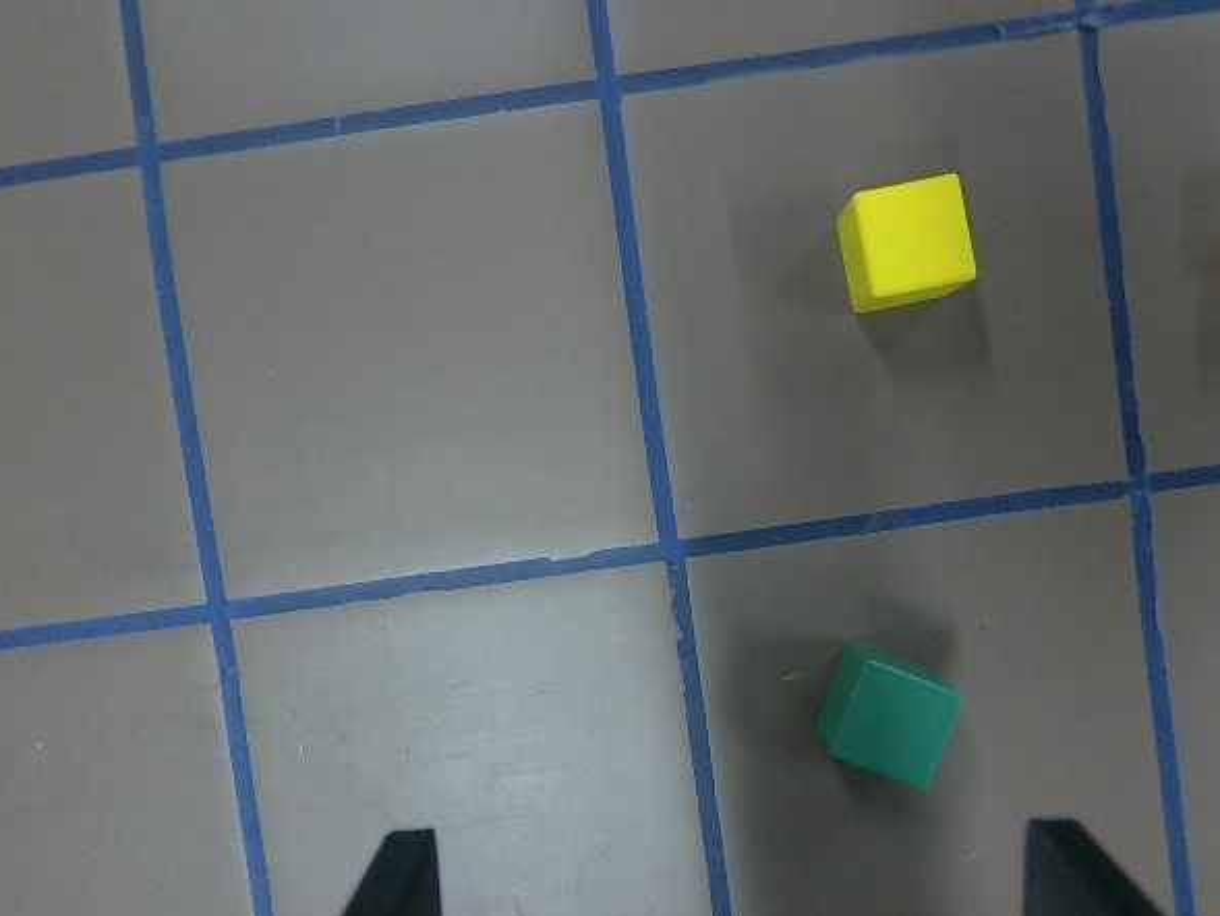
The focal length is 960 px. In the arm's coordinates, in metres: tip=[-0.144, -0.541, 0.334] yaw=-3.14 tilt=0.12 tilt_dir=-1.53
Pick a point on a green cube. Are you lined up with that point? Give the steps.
Green cube: at (889, 713)
Where the gripper would land: (683, 618)
Error right in the picture ~ 0.093 m
Error up in the picture ~ -0.040 m
Picture right, in the arm's axes = (cos(yaw), sin(yaw)) = (cos(-3.14), sin(-3.14)) = (-1.000, -0.002)
Picture up, in the arm's axes = (-sin(yaw), cos(yaw)) = (0.002, -1.000)
Move = error right * picture right + error up * picture up = 0.093 * (-1.000, -0.002) + (-0.040) * (0.002, -1.000) = (-0.093, 0.040) m
New position = tip + move = (-0.144, -0.541) + (-0.093, 0.040) = (-0.237, -0.501) m
Distance to move = sqrt((-0.093)**2 + 0.040**2) = 0.101 m
Lined up (within 0.02 m)? 0.101 >= 0.02, so no
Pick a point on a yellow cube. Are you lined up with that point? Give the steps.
Yellow cube: at (904, 233)
Where the gripper would land: (683, 618)
Error right in the picture ~ 0.102 m
Error up in the picture ~ 0.181 m
Picture right, in the arm's axes = (cos(yaw), sin(yaw)) = (cos(-3.14), sin(-3.14)) = (-1.000, -0.002)
Picture up, in the arm's axes = (-sin(yaw), cos(yaw)) = (0.002, -1.000)
Move = error right * picture right + error up * picture up = 0.102 * (-1.000, -0.002) + 0.181 * (0.002, -1.000) = (-0.102, -0.181) m
New position = tip + move = (-0.144, -0.541) + (-0.102, -0.181) = (-0.246, -0.722) m
Distance to move = sqrt((-0.102)**2 + (-0.181)**2) = 0.208 m
Lined up (within 0.02 m)? 0.208 >= 0.02, so no
